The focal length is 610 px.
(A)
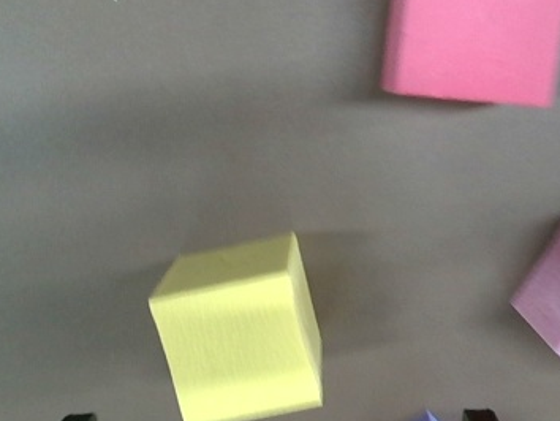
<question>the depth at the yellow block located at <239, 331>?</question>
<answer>0.249 m.</answer>
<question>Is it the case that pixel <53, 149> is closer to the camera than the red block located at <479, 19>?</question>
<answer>No.</answer>
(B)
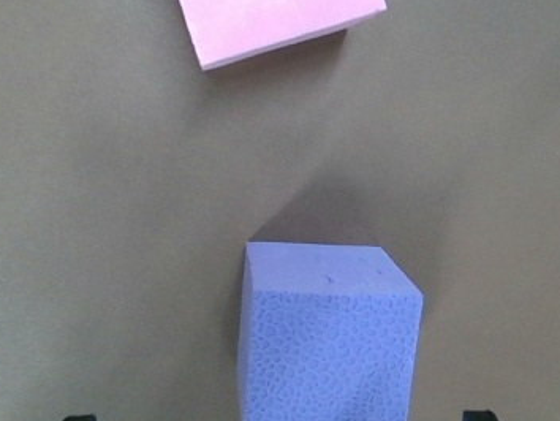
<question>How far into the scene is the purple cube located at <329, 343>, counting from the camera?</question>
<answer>0.215 m.</answer>
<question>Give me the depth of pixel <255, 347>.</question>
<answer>0.213 m.</answer>
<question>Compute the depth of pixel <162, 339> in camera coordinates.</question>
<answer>0.269 m.</answer>
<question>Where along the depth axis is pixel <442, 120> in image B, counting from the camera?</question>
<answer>0.260 m.</answer>
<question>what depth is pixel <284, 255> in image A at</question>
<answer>0.272 m.</answer>
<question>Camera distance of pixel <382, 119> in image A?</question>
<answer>0.291 m.</answer>
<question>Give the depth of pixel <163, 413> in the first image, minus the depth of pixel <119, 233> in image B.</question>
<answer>0.076 m.</answer>
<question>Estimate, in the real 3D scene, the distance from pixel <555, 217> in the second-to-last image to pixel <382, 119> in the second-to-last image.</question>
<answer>0.101 m.</answer>
